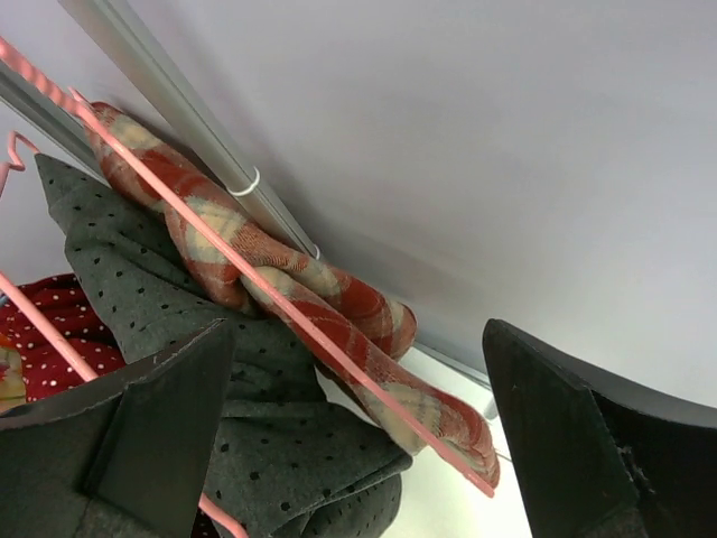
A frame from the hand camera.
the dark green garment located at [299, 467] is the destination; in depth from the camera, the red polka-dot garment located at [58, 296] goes closer
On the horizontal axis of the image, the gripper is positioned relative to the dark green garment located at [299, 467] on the right.
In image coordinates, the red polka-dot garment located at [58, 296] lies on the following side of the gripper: left.
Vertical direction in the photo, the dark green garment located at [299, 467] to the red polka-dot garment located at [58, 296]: up.
